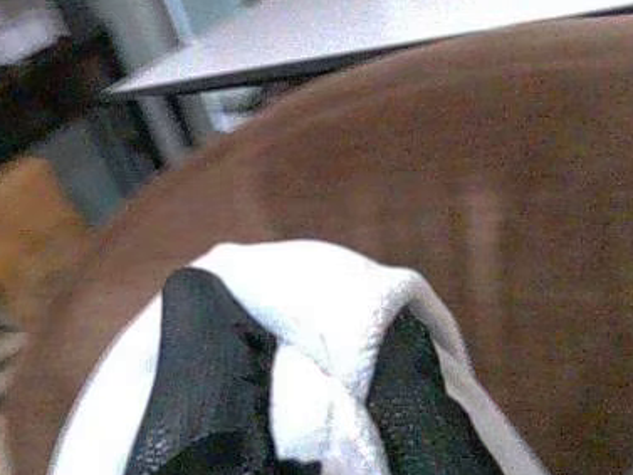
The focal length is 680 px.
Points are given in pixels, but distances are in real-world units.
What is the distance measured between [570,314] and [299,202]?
0.244m

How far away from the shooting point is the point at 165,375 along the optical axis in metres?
0.068

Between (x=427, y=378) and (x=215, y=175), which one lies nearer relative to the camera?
(x=427, y=378)

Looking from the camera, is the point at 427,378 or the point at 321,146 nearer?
the point at 427,378

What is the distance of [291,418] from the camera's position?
0.062m

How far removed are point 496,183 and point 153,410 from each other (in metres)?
0.525

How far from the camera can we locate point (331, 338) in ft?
0.238

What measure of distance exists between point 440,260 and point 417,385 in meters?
0.526

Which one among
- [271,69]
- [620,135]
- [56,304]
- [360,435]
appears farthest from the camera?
[271,69]

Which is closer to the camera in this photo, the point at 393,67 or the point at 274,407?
the point at 274,407

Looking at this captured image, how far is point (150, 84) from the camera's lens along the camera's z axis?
3.122ft

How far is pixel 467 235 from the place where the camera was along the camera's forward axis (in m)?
0.575

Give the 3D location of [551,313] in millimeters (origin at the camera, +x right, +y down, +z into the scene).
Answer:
(178, 58, 548)

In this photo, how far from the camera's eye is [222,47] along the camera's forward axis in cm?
100.0

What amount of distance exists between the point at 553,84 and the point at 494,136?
0.185 ft

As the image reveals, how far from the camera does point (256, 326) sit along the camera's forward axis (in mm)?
75

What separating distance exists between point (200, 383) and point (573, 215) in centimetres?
50.9

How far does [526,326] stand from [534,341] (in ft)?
0.043

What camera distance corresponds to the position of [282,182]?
2.107 ft

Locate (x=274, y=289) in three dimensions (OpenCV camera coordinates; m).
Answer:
(-0.005, 0.006, 0.079)

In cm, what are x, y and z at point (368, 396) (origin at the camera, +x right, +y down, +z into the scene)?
(0.5, 1.6, 6.8)

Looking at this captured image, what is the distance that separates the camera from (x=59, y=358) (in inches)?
23.60

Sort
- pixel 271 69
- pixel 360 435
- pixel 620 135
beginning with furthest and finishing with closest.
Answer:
1. pixel 271 69
2. pixel 620 135
3. pixel 360 435
